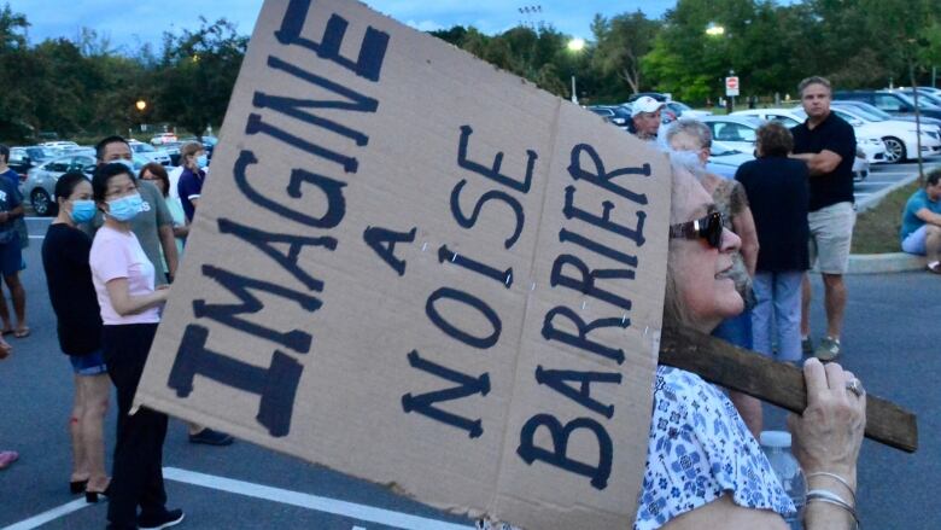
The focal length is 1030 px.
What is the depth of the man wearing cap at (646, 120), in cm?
710.5
